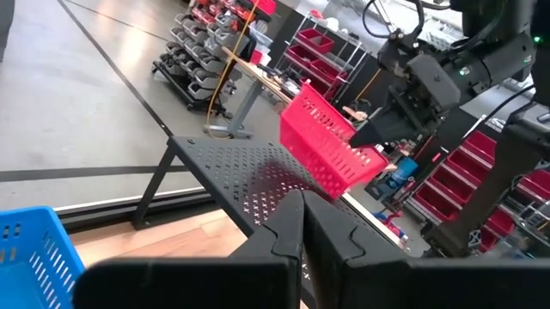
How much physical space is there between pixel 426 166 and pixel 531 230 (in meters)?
1.274

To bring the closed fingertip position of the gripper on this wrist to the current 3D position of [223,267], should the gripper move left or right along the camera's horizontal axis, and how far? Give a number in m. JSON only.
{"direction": "left", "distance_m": 0.017}

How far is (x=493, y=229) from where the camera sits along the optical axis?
3375 mm

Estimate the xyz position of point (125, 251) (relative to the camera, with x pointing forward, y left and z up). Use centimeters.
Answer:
(31.5, 17.4, -10.8)

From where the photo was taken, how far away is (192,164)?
0.940 feet

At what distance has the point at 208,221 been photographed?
43.6cm

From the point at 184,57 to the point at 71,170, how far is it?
195.9 cm

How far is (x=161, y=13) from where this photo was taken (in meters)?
5.158

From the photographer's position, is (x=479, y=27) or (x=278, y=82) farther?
(x=278, y=82)

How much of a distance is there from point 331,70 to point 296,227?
15.824ft

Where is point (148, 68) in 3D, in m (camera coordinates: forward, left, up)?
(3.303, 1.539, 1.064)

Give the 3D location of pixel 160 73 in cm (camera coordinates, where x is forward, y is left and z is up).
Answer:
(331.1, 139.8, 100.3)

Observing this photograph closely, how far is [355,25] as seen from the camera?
14.716 feet

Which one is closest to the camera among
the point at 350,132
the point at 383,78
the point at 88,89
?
the point at 350,132

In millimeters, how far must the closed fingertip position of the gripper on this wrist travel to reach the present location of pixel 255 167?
249

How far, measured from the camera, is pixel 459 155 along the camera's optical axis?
11.906 feet

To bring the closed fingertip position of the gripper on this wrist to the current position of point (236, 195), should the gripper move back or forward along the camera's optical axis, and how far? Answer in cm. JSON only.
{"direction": "forward", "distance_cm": 16.9}

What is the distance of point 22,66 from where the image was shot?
195.1 centimetres

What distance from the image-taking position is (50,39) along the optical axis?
98.80 inches

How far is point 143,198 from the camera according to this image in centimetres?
33.2

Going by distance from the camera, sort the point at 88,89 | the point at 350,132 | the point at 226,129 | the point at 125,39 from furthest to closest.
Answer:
the point at 125,39, the point at 226,129, the point at 88,89, the point at 350,132

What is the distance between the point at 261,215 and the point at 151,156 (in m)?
1.857

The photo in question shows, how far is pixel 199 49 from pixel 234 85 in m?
0.659

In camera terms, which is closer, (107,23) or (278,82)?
(278,82)

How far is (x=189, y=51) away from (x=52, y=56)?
116.6cm

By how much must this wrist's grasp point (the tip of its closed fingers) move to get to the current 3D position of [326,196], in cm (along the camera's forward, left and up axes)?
(29.1, -6.0, -3.7)

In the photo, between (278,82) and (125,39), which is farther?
(125,39)
